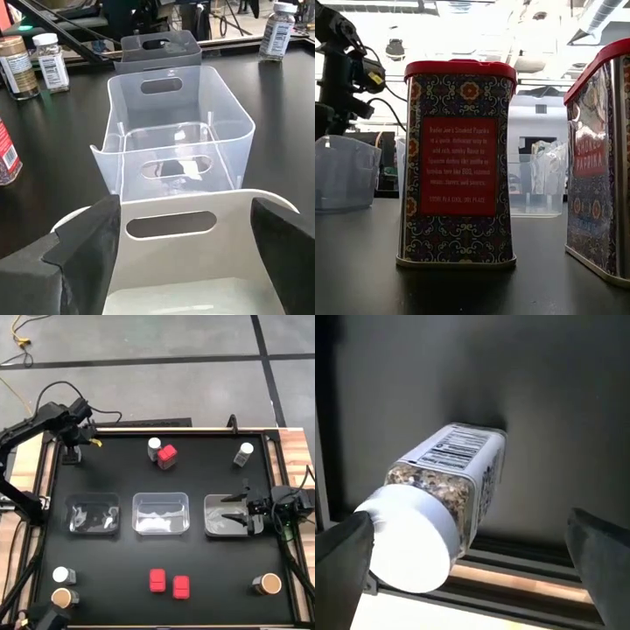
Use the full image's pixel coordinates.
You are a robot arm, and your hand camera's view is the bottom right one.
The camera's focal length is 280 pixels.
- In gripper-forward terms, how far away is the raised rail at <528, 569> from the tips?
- 10.5 cm
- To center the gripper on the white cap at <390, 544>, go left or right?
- left
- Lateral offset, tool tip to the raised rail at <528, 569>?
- 6.3 cm to the right
